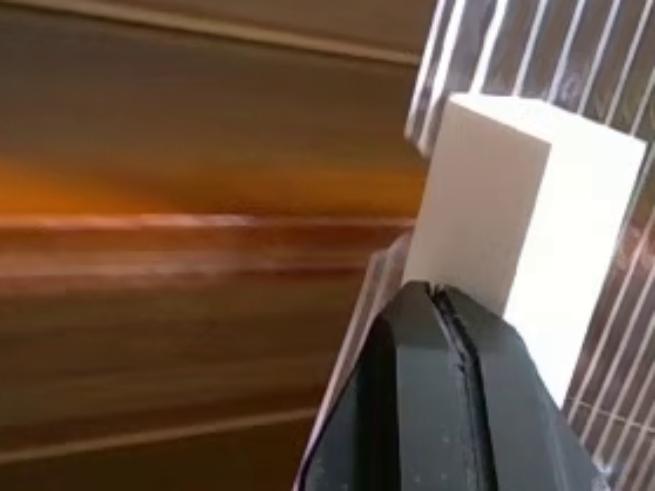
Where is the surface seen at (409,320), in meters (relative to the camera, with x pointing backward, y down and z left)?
(-0.096, 0.008, -0.009)

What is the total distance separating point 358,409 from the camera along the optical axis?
0.086m

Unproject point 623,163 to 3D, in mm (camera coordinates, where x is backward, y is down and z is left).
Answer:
(-103, -9, -33)

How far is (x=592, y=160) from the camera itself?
0.100 metres

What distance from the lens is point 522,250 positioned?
0.328 feet

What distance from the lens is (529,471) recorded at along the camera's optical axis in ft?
0.242

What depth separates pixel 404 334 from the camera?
0.090m

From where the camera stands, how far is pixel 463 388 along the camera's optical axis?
0.272ft

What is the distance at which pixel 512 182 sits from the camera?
101mm

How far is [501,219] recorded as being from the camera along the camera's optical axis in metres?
0.102

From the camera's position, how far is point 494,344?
0.093m
